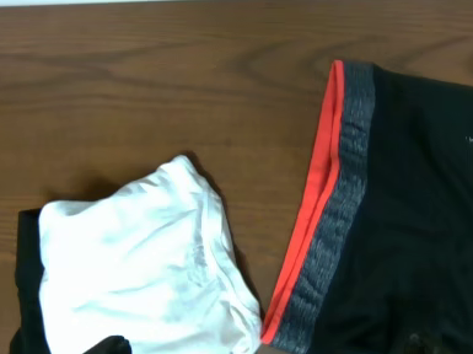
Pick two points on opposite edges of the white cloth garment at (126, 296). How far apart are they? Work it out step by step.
Real span ~ 18.9 cm
Endpoints: (45, 326), (233, 258)
Apparent span = sqrt((233 - 45)**2 + (326 - 258)**2) = 200 px
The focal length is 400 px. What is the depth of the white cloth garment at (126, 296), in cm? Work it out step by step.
Distance = focal length * real span / apparent span = 400 * 18.9 / 200 = 37.8 cm
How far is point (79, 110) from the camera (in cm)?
51.5
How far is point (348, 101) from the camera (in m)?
0.47
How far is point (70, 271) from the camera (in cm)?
37.8
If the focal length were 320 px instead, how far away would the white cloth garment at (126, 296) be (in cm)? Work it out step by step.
Distance = focal length * real span / apparent span = 320 * 18.9 / 200 = 30.2 cm
